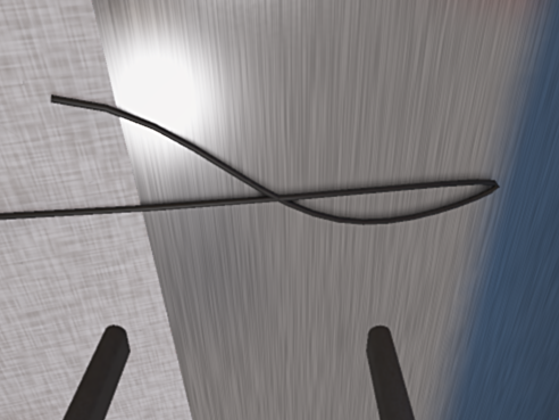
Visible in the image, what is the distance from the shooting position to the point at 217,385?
39.8 centimetres

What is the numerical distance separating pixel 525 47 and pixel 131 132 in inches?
9.81

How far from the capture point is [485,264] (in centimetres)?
39.9

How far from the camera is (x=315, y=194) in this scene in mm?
319

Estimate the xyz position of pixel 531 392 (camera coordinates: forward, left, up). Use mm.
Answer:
(518, -271, -196)

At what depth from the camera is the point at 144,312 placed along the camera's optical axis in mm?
341

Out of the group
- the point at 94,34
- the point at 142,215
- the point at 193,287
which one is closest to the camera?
the point at 94,34

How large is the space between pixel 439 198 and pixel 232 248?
0.15 m

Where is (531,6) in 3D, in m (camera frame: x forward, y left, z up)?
(0.292, -0.152, 0.123)

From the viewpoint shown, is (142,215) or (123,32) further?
(142,215)

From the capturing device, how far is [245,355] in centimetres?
38.8

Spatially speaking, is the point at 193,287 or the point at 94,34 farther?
the point at 193,287

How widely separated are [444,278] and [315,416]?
0.18 meters

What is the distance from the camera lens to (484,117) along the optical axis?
0.33m

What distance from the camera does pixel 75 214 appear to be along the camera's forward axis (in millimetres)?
286

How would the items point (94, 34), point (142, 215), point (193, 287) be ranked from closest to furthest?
point (94, 34) → point (142, 215) → point (193, 287)

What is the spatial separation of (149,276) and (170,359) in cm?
8.3

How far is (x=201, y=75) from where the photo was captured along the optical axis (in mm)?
267

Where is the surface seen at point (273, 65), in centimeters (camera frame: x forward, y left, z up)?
(27.4, 0.4, 8.2)

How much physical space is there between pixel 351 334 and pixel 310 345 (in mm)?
36

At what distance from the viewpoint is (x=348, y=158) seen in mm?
316

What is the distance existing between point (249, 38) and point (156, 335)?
0.22m
